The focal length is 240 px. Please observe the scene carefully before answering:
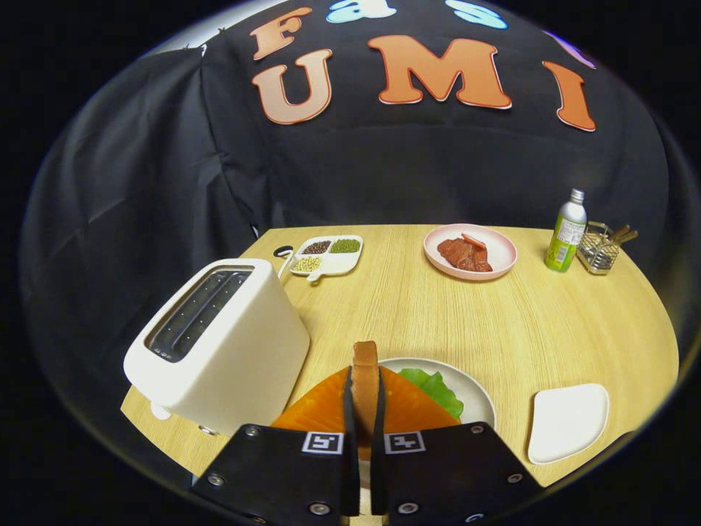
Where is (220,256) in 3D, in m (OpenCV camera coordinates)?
(-0.544, -0.038, 0.901)

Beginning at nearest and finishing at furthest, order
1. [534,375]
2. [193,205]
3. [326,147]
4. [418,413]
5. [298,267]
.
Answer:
[418,413], [534,375], [298,267], [326,147], [193,205]

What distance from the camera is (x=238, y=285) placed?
24.0 cm

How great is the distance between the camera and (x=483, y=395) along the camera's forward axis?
0.194 metres

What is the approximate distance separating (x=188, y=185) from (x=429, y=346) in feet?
3.151

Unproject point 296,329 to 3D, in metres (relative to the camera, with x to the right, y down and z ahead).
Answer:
(-0.067, 0.093, 0.277)

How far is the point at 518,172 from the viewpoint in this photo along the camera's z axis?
50.6 centimetres

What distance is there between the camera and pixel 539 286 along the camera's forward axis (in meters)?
0.353

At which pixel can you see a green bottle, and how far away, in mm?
(566,231), 312 mm

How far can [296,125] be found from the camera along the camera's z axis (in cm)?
66.3

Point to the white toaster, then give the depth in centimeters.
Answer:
[220, 343], 15.6 centimeters

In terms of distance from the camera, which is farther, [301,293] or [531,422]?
[301,293]

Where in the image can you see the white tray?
[567, 422]

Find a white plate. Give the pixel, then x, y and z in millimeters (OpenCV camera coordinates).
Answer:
(475,397), at (138, 172, 199)

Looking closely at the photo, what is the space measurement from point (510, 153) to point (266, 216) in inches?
37.37

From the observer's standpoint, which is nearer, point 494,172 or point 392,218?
point 494,172

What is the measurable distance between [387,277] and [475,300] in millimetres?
172

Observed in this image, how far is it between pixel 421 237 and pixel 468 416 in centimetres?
47.4

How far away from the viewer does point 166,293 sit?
699 mm

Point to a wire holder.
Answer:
[600,248]

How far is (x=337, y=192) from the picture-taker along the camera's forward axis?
784mm

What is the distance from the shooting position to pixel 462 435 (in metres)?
0.055

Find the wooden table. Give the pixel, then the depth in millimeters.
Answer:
(475,321), 321 millimeters
